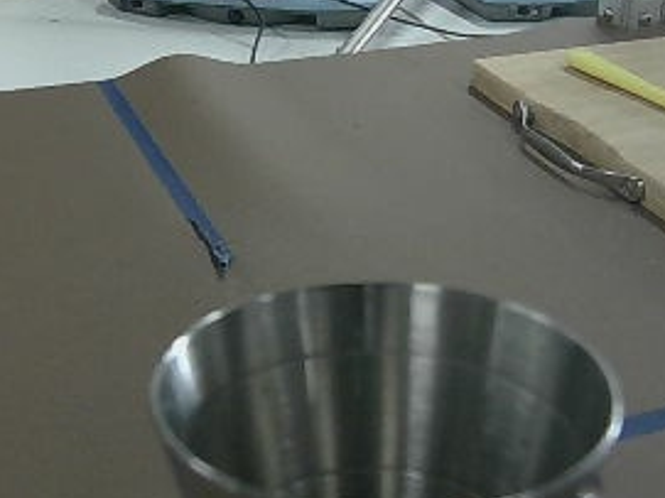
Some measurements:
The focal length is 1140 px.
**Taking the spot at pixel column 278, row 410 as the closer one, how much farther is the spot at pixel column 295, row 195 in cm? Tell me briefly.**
About 36.9 centimetres.

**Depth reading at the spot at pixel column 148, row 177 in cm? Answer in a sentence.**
The camera is 57.5 centimetres from the spot at pixel column 148, row 177.

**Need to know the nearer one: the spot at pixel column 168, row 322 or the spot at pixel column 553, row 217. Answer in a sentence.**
The spot at pixel column 168, row 322 is nearer the lens.

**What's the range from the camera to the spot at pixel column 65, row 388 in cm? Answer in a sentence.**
It's roughly 41.8 centimetres from the lens.

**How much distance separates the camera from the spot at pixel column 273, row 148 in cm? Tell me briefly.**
61.4 centimetres.

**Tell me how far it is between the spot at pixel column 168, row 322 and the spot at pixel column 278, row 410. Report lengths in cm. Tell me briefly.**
Roughly 27.1 centimetres.

